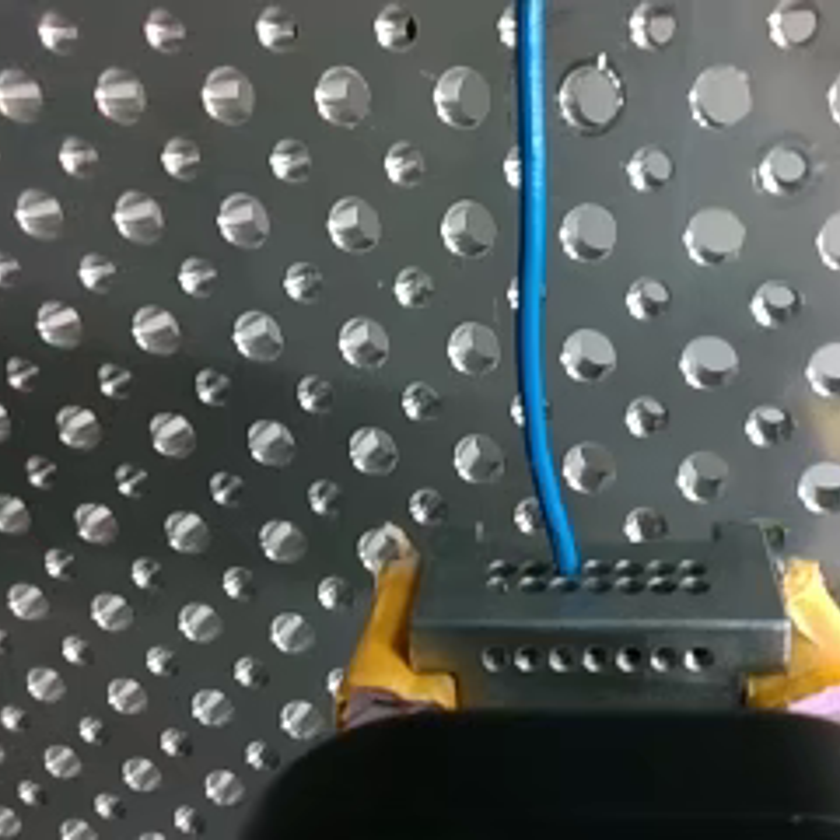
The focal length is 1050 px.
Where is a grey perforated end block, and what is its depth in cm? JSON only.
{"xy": [642, 635], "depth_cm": 11.2}
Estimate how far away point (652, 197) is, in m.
0.163
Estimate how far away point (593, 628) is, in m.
0.112
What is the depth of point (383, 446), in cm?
19.1
